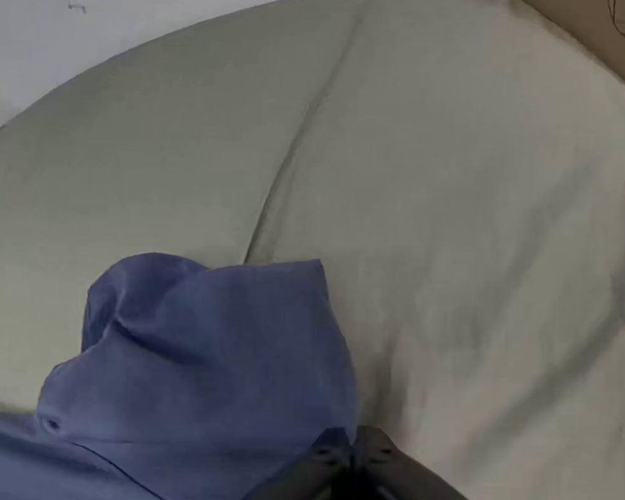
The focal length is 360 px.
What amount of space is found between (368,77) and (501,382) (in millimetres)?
295

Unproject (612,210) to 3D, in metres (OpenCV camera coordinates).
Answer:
(0.194, -0.032, 0.178)

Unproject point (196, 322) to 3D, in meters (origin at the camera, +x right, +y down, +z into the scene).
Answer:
(-0.064, 0.038, 0.188)

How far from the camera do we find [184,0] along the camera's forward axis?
0.636 metres

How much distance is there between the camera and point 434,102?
10.85 inches

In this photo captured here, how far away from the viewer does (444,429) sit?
0.432 feet

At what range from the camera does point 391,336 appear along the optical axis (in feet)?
0.535

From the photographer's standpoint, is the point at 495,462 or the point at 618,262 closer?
the point at 495,462

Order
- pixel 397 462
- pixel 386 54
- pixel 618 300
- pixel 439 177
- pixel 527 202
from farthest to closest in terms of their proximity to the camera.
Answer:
pixel 386 54 > pixel 439 177 > pixel 527 202 > pixel 618 300 > pixel 397 462

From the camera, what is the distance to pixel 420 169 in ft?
0.745

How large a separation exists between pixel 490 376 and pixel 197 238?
0.192 metres

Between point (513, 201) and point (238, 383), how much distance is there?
7.46 inches

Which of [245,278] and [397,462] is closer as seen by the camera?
[397,462]

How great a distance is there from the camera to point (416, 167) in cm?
23.0

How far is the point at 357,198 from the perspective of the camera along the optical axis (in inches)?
8.73

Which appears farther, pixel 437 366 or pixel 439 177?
pixel 439 177

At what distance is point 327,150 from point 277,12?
46.4 centimetres

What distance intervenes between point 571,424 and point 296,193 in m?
0.207

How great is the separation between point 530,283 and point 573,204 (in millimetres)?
75

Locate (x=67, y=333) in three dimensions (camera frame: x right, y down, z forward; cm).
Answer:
(-17.4, 5.3, 21.1)

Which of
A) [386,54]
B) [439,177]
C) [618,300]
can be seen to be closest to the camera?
[618,300]

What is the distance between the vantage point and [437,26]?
395mm

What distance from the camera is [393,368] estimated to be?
15.3 cm
